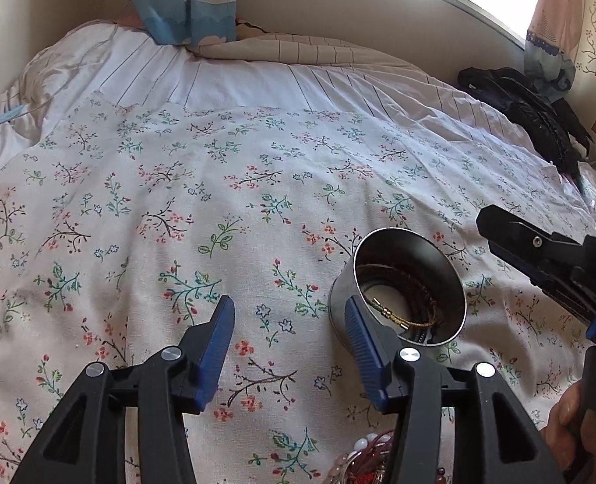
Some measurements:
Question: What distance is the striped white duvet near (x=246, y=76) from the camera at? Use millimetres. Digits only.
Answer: 542

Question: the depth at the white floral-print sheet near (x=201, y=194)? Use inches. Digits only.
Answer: 9.8

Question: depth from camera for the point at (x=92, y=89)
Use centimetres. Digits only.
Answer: 33.1

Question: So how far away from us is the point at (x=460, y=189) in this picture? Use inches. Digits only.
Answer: 13.1

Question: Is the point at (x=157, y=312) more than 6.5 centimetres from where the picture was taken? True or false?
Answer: true

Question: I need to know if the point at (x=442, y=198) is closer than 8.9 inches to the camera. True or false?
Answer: false

